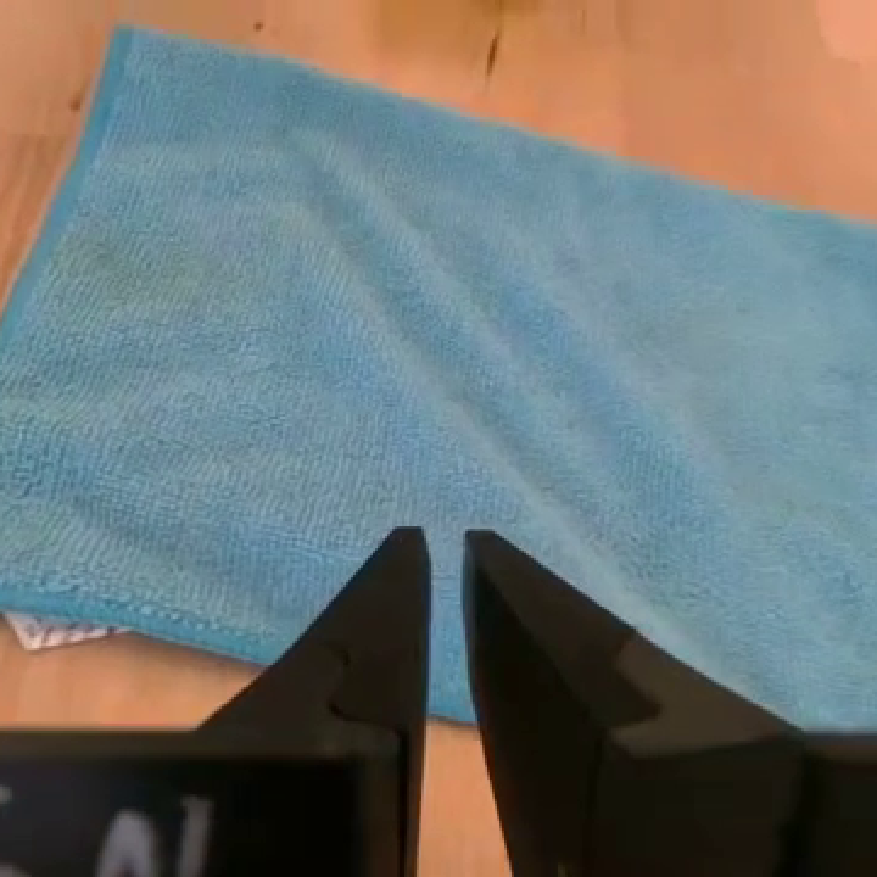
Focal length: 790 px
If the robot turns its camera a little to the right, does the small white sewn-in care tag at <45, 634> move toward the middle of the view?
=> no
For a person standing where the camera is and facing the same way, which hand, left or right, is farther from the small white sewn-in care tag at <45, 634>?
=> right
